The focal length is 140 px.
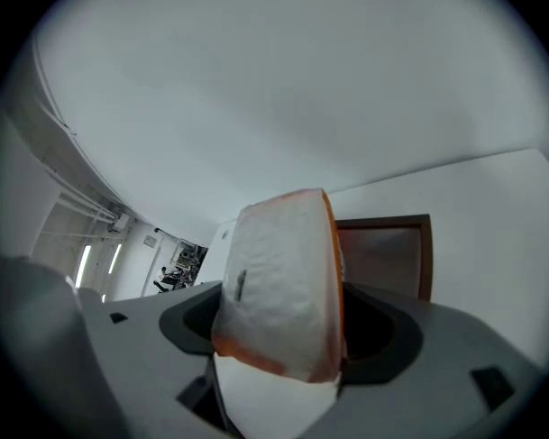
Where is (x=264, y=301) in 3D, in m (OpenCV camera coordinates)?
(-0.006, 0.046, 0.071)

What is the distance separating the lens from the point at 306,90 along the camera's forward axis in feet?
0.49

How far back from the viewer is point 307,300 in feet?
0.21

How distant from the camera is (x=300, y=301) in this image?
0.06 m

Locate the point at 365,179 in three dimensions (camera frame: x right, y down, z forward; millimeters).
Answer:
(196, -86, 250)

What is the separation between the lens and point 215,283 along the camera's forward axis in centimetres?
9.3

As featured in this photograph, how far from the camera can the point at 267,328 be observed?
0.205 ft

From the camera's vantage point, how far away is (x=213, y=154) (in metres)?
0.31

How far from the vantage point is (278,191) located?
376 mm

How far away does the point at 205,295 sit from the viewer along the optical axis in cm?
7.6

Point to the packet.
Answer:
(285, 284)
